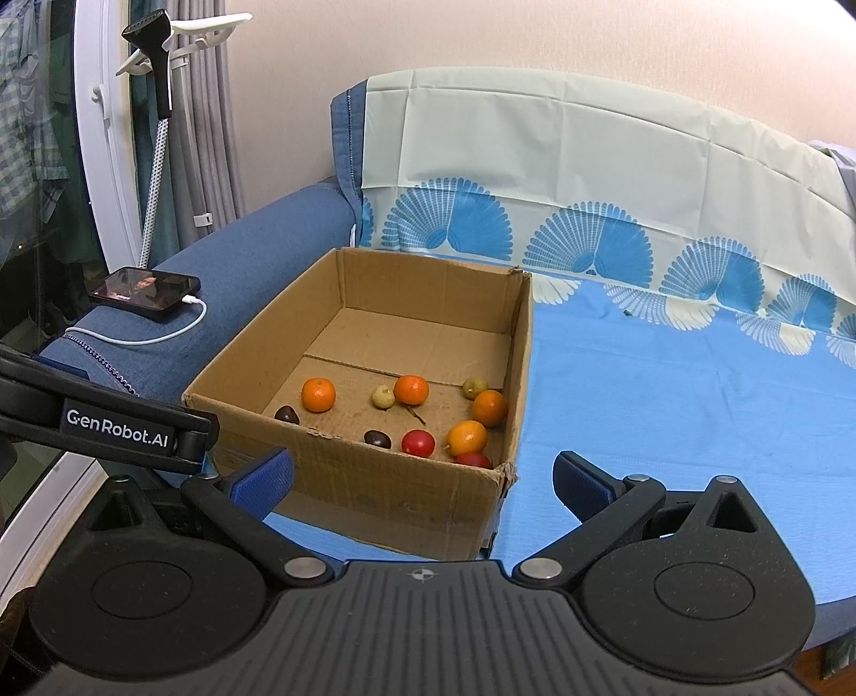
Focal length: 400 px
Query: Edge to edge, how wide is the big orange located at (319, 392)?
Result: Around 3.9 cm
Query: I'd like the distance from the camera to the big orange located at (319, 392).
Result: Around 41.6 cm
